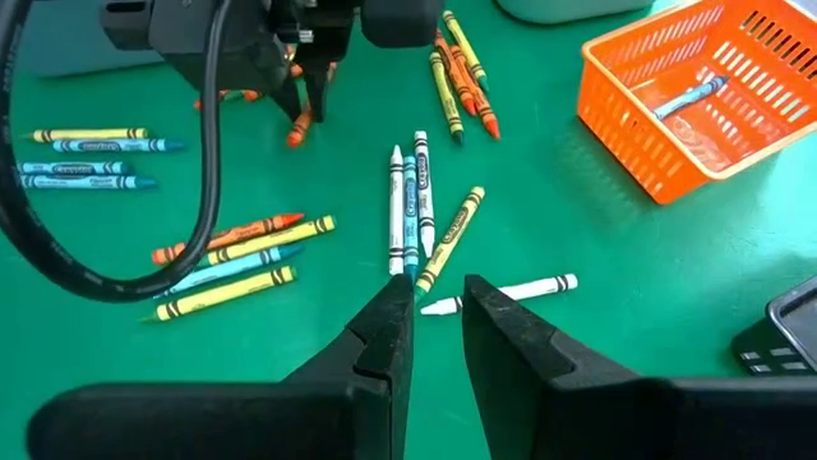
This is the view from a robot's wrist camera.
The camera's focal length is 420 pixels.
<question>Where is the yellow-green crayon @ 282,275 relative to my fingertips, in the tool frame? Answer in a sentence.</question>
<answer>In the gripper frame, the offset from the fingertips to the yellow-green crayon @ 282,275 is 8.4 centimeters left, 5.7 centimeters down and 12.3 centimeters forward.</answer>
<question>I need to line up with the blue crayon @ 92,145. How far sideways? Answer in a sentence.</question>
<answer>Centering the tool tip on the blue crayon @ 92,145 calls for a sideways translation of 23.1 centimeters left.</answer>
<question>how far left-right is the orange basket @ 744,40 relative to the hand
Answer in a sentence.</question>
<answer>The lateral shift required before the jaws line up with the orange basket @ 744,40 is 23.6 centimeters right.</answer>
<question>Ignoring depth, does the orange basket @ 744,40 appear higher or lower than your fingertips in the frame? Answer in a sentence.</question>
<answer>In the frame, the orange basket @ 744,40 appears higher than the fingertips.</answer>
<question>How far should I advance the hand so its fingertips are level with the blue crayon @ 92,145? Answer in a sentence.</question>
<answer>Projected onto the approach axis, the distance from the fingertips to the blue crayon @ 92,145 comes to 19.3 centimeters.</answer>
